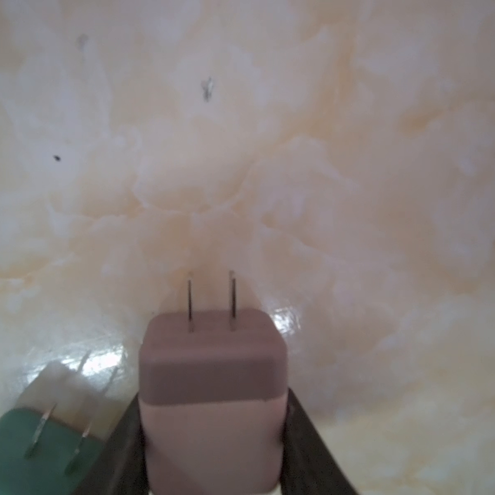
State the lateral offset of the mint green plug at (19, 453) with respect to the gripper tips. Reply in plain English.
That's 0.059m to the left.

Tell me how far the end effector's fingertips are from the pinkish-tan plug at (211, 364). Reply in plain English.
roughly 0.032m

